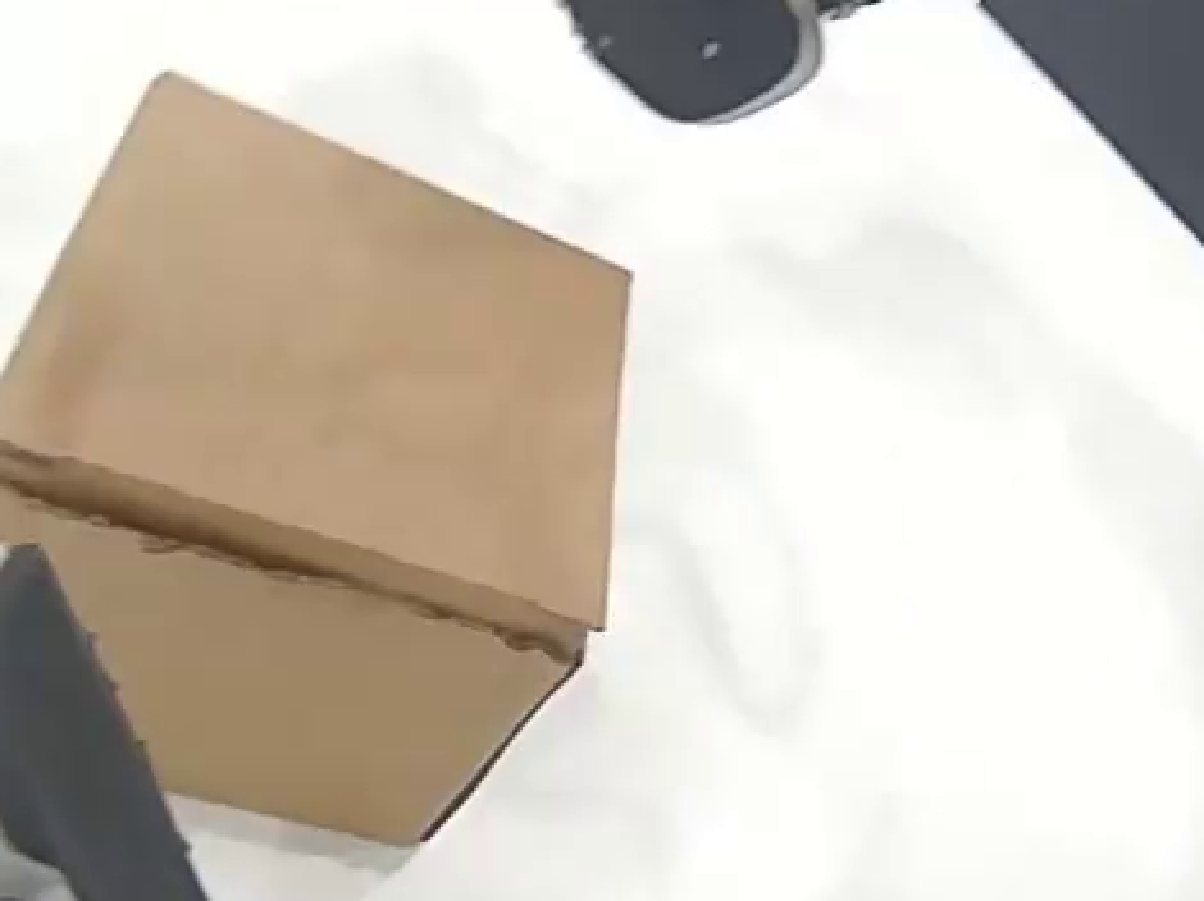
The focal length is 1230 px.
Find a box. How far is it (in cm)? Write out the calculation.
Location: (298, 413)
Endpoints: (9, 361), (604, 619)
Size in pixels = sqrt((604 - 9)^2 + (619 - 361)^2) = 649 px
Physical size: about 8.1 cm
Depth = focal length * physical size / size in pixels = 1230 * 8.1 / 649 = 15.4 cm
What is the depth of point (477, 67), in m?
0.352
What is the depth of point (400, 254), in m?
0.189
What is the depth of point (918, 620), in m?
0.328
